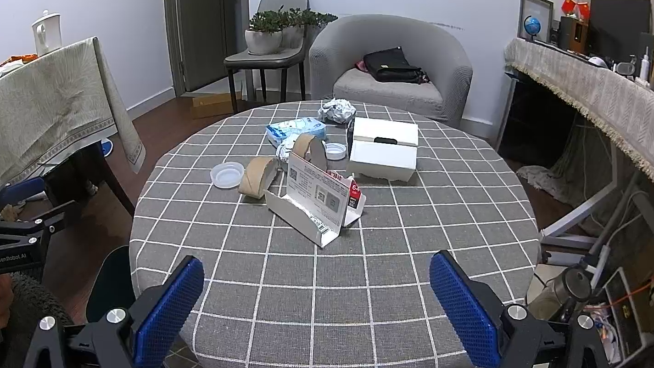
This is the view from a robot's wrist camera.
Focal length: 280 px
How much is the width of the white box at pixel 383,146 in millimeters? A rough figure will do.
74 millimeters
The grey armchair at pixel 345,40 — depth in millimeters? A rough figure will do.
1308 millimeters
